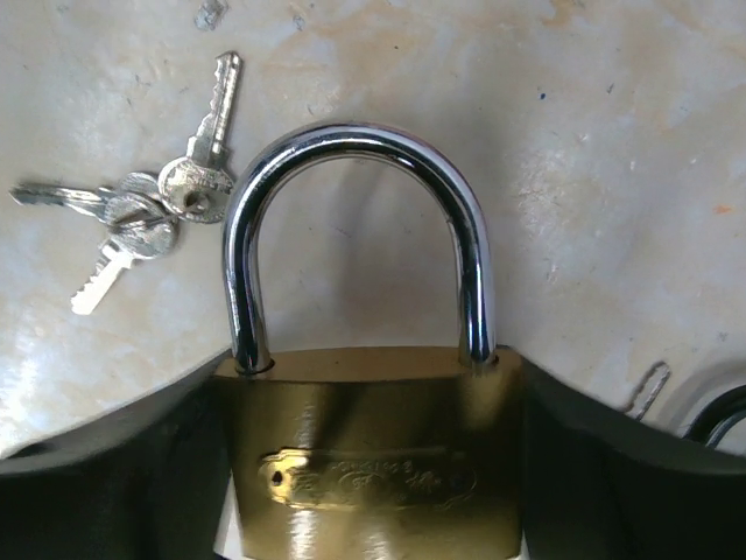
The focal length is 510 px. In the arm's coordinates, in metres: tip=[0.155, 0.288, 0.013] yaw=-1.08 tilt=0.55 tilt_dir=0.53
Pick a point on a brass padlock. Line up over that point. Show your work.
Brass padlock: pixel (375, 431)
Going straight down, the gripper lands at: (375, 353)
Gap right in the picture ≈ 0.003 m
Gap up in the picture ≈ 0.008 m, after correcting for the viewing angle (in raw pixels, the point is below the landing spot)
Picture right, in the arm's axes = (cos(yaw), sin(yaw)) = (cos(-1.08), sin(-1.08)) = (0.471, -0.882)
Picture up, in the arm's axes = (-sin(yaw), cos(yaw)) = (0.882, 0.471)
Move = gap right × picture right + gap up × picture up = 0.003 × (0.471, -0.882) + 0.008 × (0.882, 0.471) = (0.008, 0.001) m
Goal = tip + move = (0.155, 0.288) + (0.008, 0.001) = (0.163, 0.289) m
Distance to move = √(0.008² + 0.001²) = 0.008 m
Lined up to begin with (within 0.02 m)? 0.008 < 0.02, so yes
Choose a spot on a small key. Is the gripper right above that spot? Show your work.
Small key: pixel (194, 180)
Going straight down, the gripper lands at: (375, 353)
Gap right in the picture ≈ -0.047 m
Gap up in the picture ≈ 0.050 m
Picture right, in the arm's axes = (cos(yaw), sin(yaw)) = (cos(-1.08), sin(-1.08)) = (0.471, -0.882)
Picture up, in the arm's axes = (-sin(yaw), cos(yaw)) = (0.882, 0.471)
Move = gap right × picture right + gap up × picture up = -0.047 × (0.471, -0.882) + 0.050 × (0.882, 0.471) = (0.022, 0.065) m
Goal = tip + move = (0.155, 0.288) + (0.022, 0.065) = (0.177, 0.353) m
Distance to move = √(0.022² + 0.065²) = 0.069 m
Lined up (within 0.02 m)? 0.069 ≥ 0.02, so no
